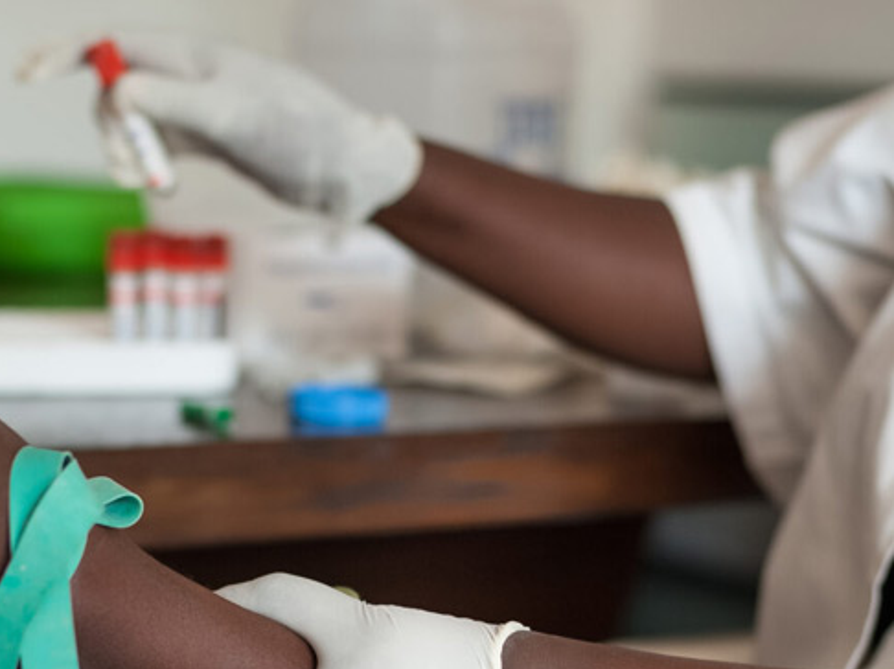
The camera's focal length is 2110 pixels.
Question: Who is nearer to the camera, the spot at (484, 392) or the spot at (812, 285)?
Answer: spot at (812, 285)

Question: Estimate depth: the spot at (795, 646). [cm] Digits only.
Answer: 103.0

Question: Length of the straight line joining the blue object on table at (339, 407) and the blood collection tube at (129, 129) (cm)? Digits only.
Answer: 18.9

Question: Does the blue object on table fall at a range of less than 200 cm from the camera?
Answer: yes

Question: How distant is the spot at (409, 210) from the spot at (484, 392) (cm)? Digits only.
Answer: 17.9

